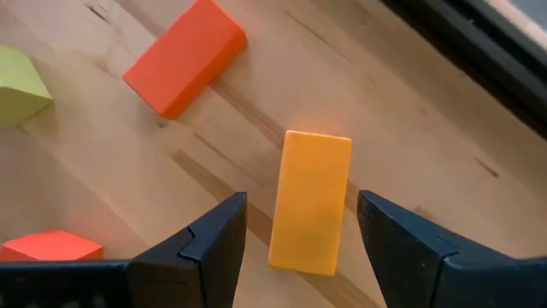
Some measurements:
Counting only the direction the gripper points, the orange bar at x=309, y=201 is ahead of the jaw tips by 11 millimeters.
